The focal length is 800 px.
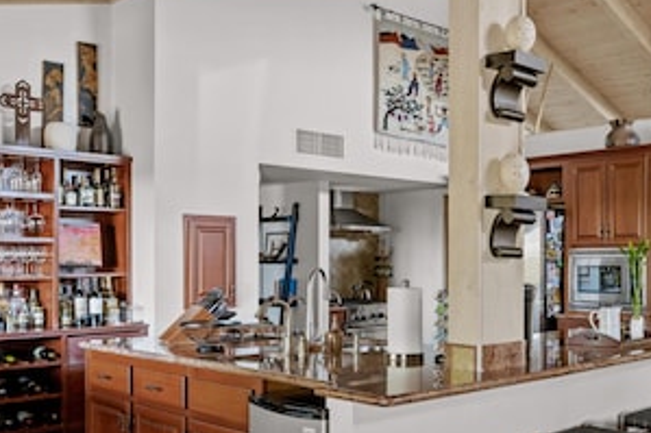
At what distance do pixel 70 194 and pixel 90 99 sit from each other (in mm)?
902

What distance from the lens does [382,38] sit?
24.2ft

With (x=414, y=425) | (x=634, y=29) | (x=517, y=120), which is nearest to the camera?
(x=414, y=425)

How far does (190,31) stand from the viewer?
6.12m

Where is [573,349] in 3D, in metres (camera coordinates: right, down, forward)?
(1.23, 0.66, 3.80)

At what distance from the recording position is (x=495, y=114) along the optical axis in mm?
3465

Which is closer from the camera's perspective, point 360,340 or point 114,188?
point 360,340

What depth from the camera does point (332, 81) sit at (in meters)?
6.95

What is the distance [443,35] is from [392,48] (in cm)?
78

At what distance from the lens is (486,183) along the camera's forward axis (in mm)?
3474

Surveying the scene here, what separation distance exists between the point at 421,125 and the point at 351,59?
3.35 feet

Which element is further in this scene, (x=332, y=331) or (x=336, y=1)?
(x=336, y=1)

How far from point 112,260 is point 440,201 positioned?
4.22 m

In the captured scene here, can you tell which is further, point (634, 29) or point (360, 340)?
point (634, 29)

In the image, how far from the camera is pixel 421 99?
771 centimetres

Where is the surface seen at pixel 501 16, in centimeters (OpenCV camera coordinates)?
(80, -90, 356)

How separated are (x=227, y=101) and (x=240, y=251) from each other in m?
1.15

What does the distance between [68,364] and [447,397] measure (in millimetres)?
3437

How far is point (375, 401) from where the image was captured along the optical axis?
2.50 m

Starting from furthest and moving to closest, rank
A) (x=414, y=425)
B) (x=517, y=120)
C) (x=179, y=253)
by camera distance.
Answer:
(x=179, y=253) → (x=517, y=120) → (x=414, y=425)

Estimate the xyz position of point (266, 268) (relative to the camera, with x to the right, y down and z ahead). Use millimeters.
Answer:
(-585, 552, 8444)

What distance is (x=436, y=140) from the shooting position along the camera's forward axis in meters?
7.83

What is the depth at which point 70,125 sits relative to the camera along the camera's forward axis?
6.04 metres
